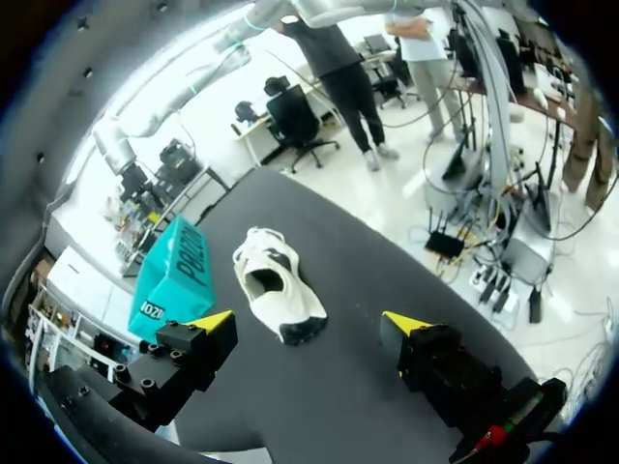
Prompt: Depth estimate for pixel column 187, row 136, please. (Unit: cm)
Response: 232.5 cm

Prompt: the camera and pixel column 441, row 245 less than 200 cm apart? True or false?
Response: true

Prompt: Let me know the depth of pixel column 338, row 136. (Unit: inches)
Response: 101.0 in

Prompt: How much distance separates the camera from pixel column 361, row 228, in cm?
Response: 39.8 cm

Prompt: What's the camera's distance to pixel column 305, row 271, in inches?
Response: 16.0 in

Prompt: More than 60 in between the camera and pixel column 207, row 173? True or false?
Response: true

